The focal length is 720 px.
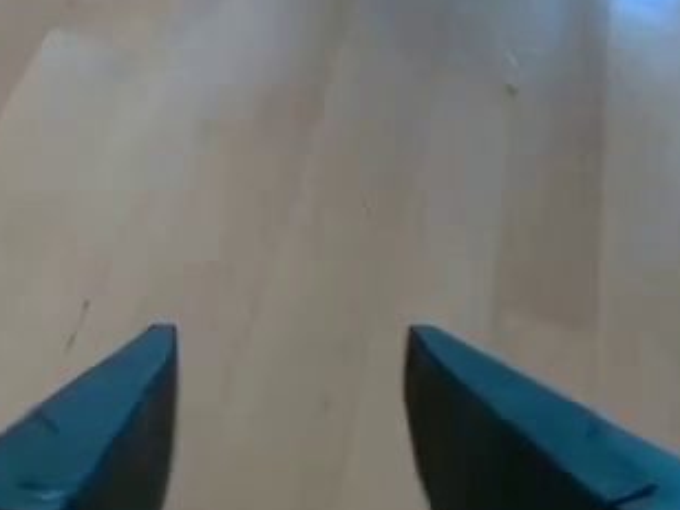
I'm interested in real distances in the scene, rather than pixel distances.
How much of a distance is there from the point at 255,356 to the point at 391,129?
0.460ft

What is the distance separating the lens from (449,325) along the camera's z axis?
317mm

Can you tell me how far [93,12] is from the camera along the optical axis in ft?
1.152

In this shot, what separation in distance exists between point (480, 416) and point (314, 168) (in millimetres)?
260

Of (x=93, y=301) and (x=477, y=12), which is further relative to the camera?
(x=477, y=12)

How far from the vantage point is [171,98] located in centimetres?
33.8

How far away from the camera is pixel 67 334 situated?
271mm

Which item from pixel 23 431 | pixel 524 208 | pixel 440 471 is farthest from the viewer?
pixel 524 208

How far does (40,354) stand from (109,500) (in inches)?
8.47

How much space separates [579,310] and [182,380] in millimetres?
179

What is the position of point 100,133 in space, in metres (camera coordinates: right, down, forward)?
(-0.111, -0.056, 0.318)

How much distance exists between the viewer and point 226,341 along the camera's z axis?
0.287 meters

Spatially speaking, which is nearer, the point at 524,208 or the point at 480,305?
the point at 480,305

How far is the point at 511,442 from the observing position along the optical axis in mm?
79

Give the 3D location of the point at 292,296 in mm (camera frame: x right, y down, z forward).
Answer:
(-21, 18, 304)

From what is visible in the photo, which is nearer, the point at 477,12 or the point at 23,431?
the point at 23,431

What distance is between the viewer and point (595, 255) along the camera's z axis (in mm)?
355

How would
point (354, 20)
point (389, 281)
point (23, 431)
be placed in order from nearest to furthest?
1. point (23, 431)
2. point (389, 281)
3. point (354, 20)

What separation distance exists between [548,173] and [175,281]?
0.638 feet

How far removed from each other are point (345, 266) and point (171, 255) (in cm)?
7.6

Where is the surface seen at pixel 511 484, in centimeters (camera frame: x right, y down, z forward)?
(1.8, 2.4, 8.0)

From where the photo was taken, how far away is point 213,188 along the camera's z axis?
319 mm

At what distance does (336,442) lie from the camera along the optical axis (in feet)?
0.921
